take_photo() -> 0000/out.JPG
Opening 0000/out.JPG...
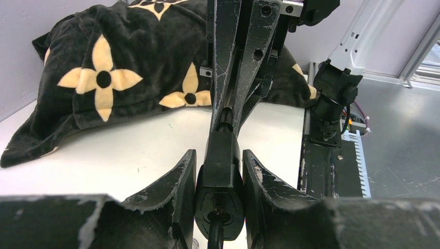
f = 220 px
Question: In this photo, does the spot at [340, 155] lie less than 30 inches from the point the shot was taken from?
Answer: yes

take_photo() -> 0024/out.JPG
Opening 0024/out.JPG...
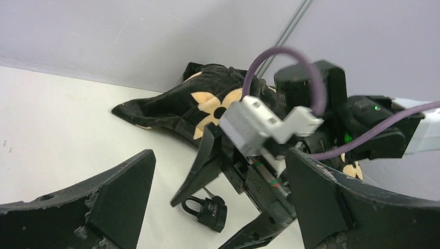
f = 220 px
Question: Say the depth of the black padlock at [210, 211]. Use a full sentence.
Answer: The z-distance from the camera to the black padlock at [210, 211] is 16 inches.

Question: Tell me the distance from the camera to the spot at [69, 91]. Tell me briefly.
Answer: The spot at [69, 91] sits 20 inches from the camera.

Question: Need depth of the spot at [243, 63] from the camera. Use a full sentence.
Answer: From the viewpoint of this photo, the spot at [243, 63] is 38 inches away.

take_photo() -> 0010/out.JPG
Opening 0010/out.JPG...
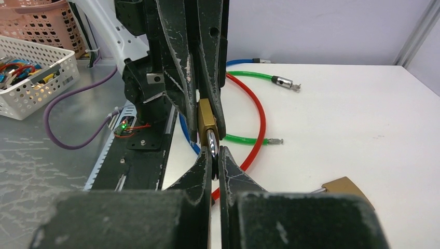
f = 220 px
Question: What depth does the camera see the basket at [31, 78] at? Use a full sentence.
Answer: In this image, the depth of the basket at [31, 78] is roughly 19 inches.

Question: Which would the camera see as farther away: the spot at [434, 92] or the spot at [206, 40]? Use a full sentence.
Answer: From the camera's viewpoint, the farther of the spot at [434, 92] and the spot at [206, 40] is the spot at [434, 92].

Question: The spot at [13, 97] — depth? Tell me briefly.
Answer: The spot at [13, 97] is at a depth of 19 inches.

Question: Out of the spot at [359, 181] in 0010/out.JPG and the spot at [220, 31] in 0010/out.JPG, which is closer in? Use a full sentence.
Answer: Comparing the spot at [359, 181] in 0010/out.JPG and the spot at [220, 31] in 0010/out.JPG, the smaller distance from the camera belongs to the spot at [220, 31] in 0010/out.JPG.

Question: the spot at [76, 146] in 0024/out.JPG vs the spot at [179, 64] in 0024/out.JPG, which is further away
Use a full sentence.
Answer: Comparing the spot at [179, 64] in 0024/out.JPG and the spot at [76, 146] in 0024/out.JPG, the more distant object is the spot at [179, 64] in 0024/out.JPG.

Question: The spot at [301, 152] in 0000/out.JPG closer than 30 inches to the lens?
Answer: yes

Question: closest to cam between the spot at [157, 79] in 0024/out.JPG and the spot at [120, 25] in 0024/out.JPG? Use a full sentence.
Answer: Of the spot at [157, 79] in 0024/out.JPG and the spot at [120, 25] in 0024/out.JPG, the lower depth value goes to the spot at [120, 25] in 0024/out.JPG.

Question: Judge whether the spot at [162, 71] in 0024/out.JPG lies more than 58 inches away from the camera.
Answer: no

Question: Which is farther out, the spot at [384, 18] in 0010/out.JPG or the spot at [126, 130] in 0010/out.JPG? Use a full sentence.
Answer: Depth comparison of the spot at [384, 18] in 0010/out.JPG and the spot at [126, 130] in 0010/out.JPG: the farther is the spot at [384, 18] in 0010/out.JPG.

